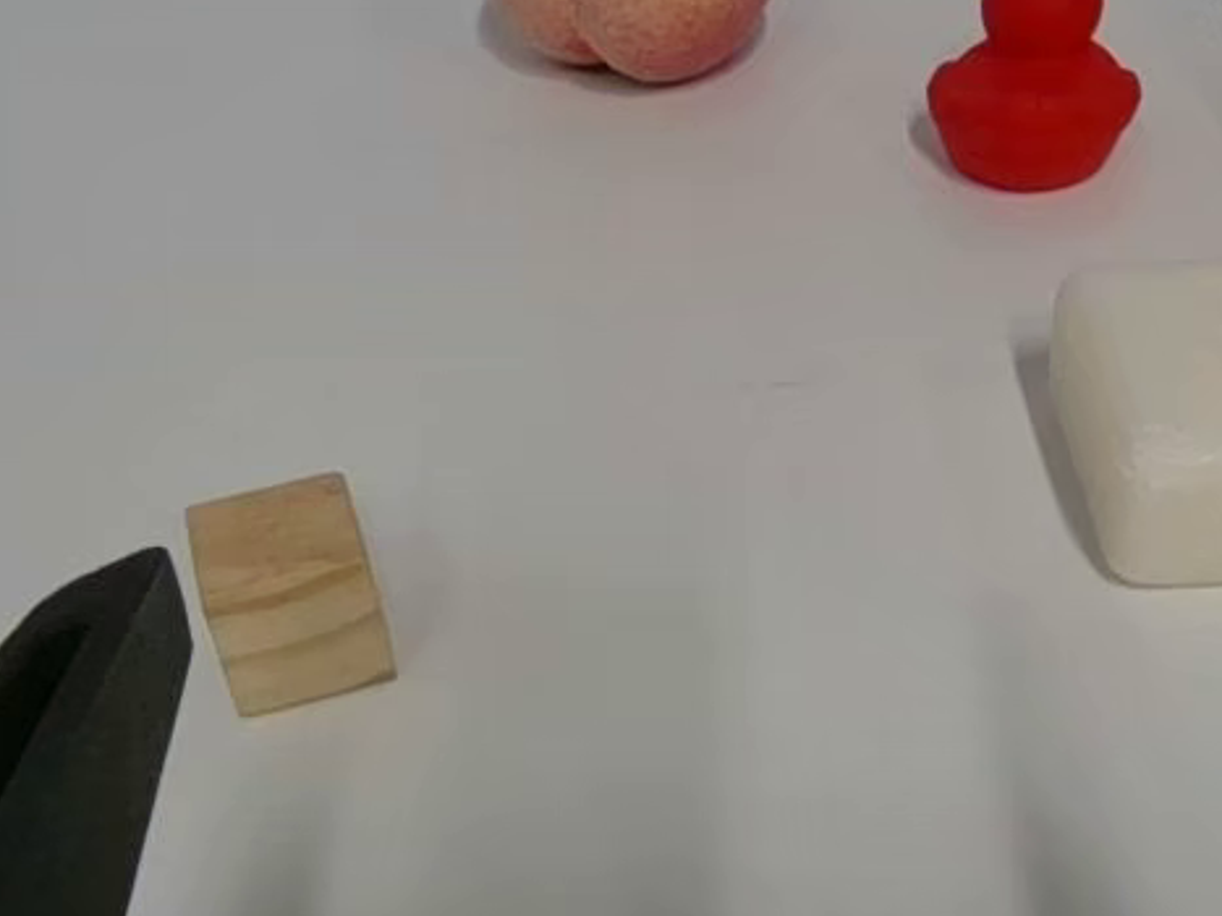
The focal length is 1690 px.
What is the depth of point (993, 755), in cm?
24.6
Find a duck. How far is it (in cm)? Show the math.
Position in the image: (1029, 79)
Edge pixels: (981, 40), (1130, 123)
Size in the image = √((1130 − 981)² + (123 − 40)²) = 171 px
Actual size ≈ 3.7 cm
Distance from the camera = focal length × actual size / size in the image = 1690 × 3.7 / 171 = 36.6 cm
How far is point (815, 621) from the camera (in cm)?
27.0
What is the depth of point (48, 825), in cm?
9.5
